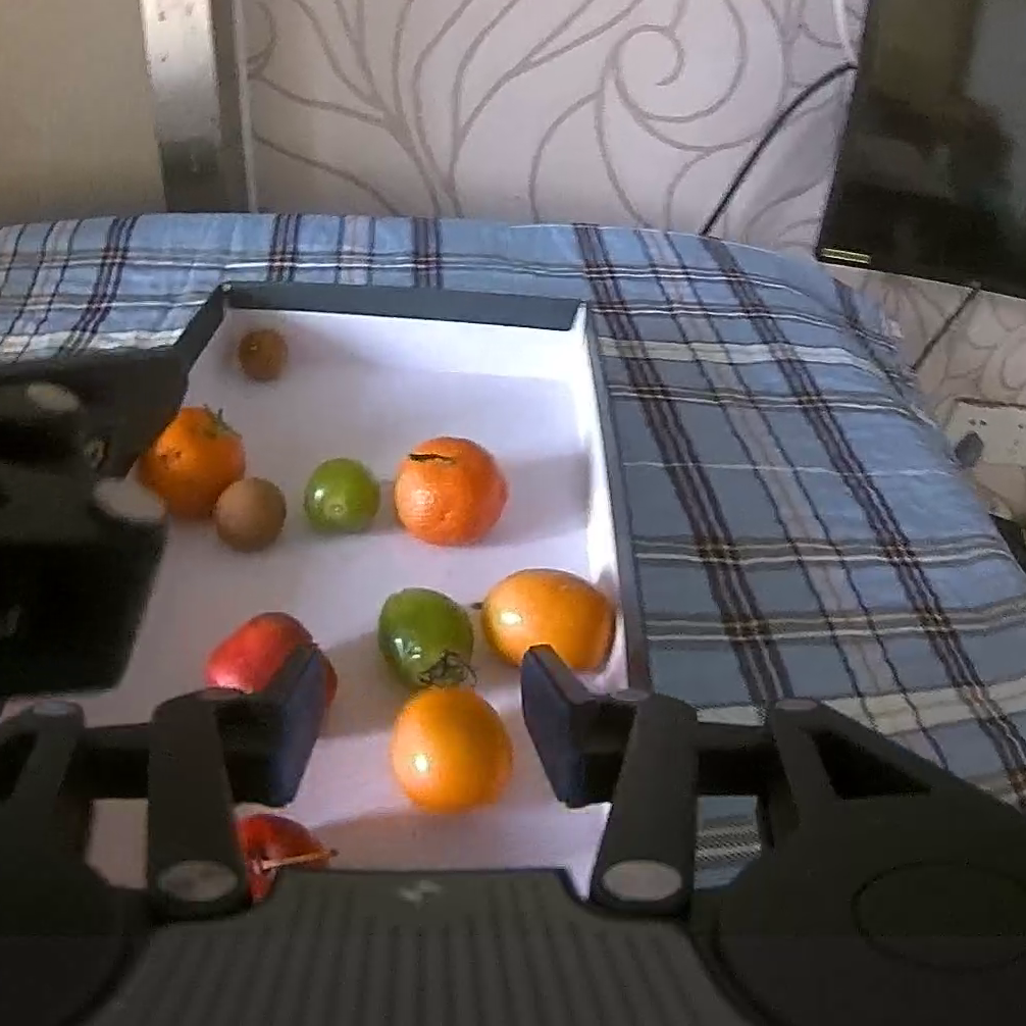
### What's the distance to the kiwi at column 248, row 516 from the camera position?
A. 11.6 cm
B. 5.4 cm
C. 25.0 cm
C

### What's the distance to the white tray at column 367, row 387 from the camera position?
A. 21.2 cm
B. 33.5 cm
B

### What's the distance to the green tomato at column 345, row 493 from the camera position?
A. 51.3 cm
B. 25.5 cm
B

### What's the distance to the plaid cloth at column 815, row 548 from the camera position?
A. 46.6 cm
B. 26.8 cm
B

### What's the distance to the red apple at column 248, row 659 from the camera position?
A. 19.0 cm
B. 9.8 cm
A

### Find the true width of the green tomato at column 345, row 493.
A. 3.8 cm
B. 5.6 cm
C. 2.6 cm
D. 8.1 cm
C

